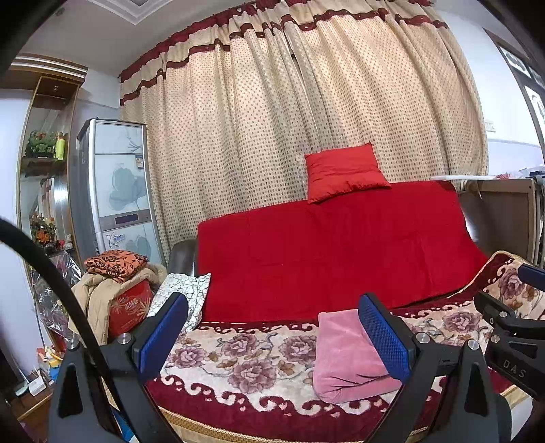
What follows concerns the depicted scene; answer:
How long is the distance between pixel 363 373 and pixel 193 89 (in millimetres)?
1683

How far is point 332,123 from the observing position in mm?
1078

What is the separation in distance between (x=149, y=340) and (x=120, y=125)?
5.296ft

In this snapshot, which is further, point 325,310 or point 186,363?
point 325,310

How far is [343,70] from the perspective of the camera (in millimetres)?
949

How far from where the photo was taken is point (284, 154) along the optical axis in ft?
3.73

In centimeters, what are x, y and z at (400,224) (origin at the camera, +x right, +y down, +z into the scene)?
(53.9, -4.3, 75.7)

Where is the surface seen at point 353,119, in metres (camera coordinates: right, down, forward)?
(0.492, -0.691, 1.048)

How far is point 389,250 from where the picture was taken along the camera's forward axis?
0.74 metres

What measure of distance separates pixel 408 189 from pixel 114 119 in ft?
5.97

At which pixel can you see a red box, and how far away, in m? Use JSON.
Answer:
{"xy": [131, 308], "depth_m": 0.714}

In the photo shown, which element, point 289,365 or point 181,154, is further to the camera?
point 181,154

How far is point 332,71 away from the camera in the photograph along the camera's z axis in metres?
1.01

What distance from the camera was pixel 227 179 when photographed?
123.7 cm

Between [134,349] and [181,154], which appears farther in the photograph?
[181,154]

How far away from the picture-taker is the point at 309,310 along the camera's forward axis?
76.8 centimetres

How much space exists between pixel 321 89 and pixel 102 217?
152.7 centimetres

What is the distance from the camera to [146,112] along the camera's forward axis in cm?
124.8
